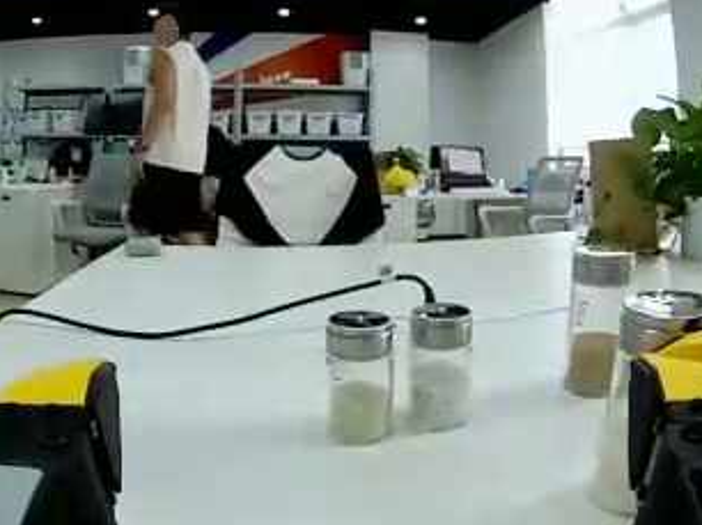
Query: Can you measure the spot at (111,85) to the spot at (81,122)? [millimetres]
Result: About 544 mm
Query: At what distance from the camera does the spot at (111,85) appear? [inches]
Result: About 180.5 in
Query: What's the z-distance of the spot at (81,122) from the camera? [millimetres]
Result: About 4420 mm
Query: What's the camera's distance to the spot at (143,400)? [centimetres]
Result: About 36.1 cm
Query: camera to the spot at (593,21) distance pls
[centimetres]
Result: About 306.1 cm
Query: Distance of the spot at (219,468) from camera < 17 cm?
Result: No
